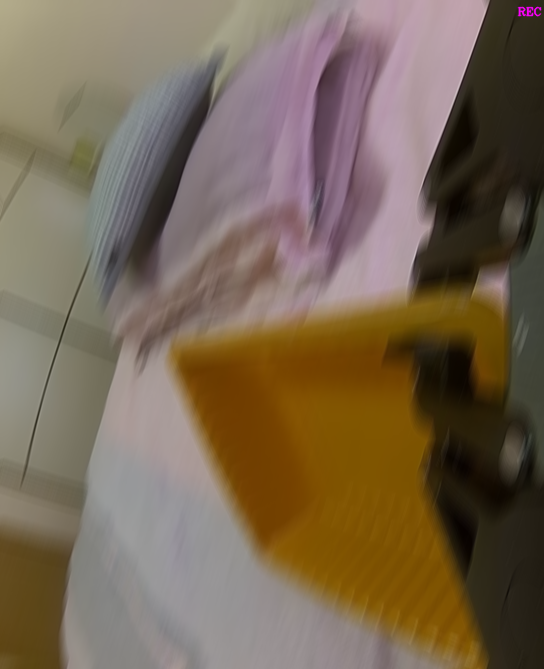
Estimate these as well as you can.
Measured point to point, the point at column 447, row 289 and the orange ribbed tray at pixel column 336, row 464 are eight inches apart.
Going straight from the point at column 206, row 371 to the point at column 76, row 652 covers forty inches.
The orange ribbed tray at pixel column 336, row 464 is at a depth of ten inches.
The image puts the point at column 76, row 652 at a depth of twenty-eight inches.
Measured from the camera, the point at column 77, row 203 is eighty-one inches away.
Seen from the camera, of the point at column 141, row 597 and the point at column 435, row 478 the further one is the point at column 141, row 597.
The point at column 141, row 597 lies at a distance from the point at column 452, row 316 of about twenty-eight inches.
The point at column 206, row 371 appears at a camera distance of eleven inches.
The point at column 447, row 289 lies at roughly four inches from the camera.
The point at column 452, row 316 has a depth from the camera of four inches.
